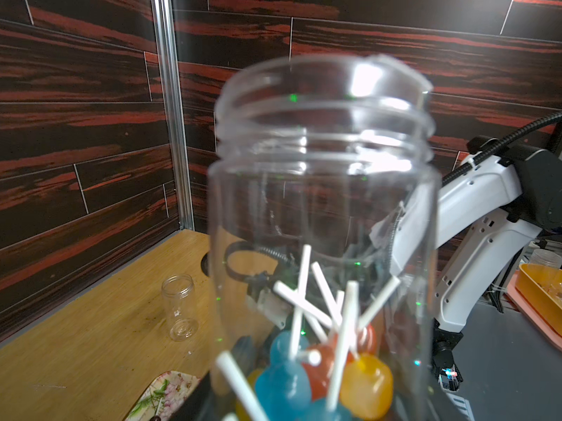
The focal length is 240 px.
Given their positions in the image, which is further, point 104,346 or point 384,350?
point 104,346

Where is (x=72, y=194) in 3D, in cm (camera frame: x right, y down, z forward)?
(-44.0, -3.2, 57.5)

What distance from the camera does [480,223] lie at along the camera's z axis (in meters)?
0.30

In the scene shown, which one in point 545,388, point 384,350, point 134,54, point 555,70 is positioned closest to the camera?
point 384,350

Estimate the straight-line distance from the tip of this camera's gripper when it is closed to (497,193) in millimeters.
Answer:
306

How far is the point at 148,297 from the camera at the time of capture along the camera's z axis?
59.8 centimetres

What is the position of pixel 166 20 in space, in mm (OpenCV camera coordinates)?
(-299, -478, 688)

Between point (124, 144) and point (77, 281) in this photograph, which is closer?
point (77, 281)

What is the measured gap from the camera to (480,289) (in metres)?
0.31

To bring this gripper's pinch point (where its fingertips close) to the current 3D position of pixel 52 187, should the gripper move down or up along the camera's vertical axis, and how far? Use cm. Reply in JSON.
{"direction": "up", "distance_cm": 9.4}

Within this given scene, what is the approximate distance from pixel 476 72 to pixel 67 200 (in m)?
0.93

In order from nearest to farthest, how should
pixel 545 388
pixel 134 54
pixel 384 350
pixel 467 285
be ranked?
pixel 384 350 < pixel 467 285 < pixel 545 388 < pixel 134 54

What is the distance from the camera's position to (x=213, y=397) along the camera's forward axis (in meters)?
0.07

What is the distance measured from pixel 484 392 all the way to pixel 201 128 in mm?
917

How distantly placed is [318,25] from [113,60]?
488mm

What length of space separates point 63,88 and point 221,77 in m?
0.33

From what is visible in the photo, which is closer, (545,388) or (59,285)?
(545,388)

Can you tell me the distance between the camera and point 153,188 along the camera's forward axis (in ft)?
2.52

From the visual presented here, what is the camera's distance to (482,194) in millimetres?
258

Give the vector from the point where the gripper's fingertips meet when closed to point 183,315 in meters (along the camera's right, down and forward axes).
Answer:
(-0.192, 0.136, 0.380)

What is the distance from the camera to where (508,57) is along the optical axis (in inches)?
17.88

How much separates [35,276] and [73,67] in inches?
15.78

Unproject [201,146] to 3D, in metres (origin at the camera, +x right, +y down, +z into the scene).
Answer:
(-0.243, -0.188, 0.791)

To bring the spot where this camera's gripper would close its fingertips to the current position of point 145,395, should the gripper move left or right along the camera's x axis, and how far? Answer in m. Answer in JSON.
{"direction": "left", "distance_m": 0.227}

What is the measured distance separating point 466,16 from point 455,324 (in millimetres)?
586

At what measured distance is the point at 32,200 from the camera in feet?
1.69

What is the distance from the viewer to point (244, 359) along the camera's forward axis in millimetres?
90
